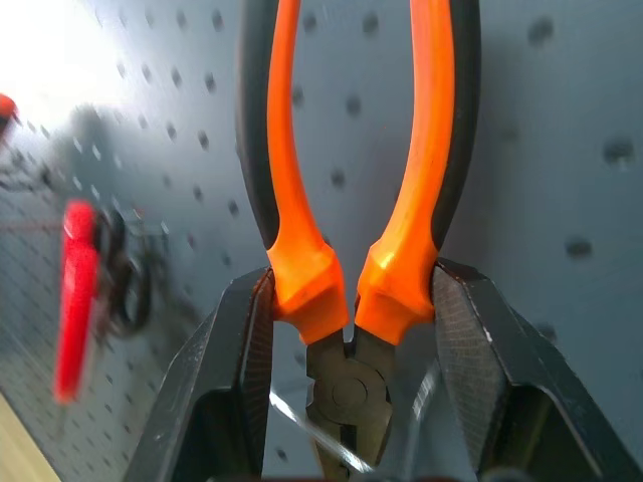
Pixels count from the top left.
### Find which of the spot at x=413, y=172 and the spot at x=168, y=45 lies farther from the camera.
The spot at x=168, y=45

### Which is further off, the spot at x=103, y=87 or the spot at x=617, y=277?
The spot at x=103, y=87

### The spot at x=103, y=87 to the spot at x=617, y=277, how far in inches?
9.4 inches

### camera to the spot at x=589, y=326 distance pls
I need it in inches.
4.1 inches

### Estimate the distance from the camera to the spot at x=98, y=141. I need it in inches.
8.7 inches

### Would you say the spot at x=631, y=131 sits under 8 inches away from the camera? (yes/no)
Yes

